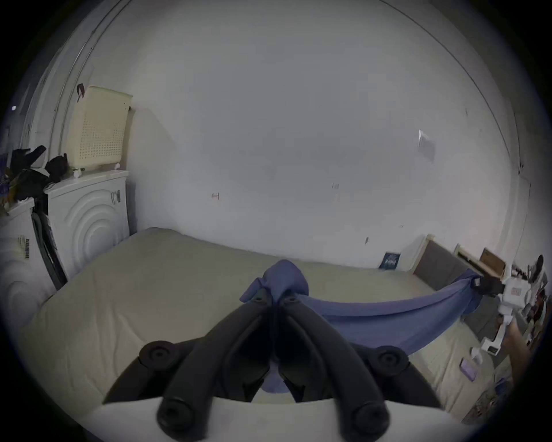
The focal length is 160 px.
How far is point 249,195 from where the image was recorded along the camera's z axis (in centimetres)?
85.7

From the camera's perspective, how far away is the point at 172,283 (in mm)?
511

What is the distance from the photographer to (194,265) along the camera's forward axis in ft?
2.141

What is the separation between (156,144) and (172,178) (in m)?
0.259

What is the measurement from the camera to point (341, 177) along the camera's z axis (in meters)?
0.820

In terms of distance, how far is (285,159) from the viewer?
79.7cm

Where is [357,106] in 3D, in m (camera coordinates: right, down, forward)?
(0.447, -0.639, 0.684)

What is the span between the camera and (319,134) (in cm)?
75.1

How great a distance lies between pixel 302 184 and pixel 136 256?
897 mm

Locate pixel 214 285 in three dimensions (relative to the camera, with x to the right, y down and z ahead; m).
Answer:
(-0.244, 0.248, 0.580)

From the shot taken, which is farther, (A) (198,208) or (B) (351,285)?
(A) (198,208)

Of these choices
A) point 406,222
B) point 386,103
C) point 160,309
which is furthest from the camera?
point 406,222

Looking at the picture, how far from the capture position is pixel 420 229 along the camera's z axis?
2.985 ft

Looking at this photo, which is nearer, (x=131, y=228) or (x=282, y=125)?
(x=282, y=125)

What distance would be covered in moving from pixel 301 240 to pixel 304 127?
0.625 metres

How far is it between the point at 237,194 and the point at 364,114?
849 millimetres

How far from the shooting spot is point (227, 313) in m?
0.471

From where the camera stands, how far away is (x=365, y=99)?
66.4 cm

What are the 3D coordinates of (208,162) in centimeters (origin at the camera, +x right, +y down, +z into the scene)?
(-37.1, -32.1, 80.0)

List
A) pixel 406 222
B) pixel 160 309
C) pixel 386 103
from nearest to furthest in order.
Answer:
1. pixel 160 309
2. pixel 386 103
3. pixel 406 222

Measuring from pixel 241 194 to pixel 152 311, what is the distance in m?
0.681

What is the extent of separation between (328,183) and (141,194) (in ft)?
3.908

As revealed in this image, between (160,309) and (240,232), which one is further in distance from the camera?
(240,232)
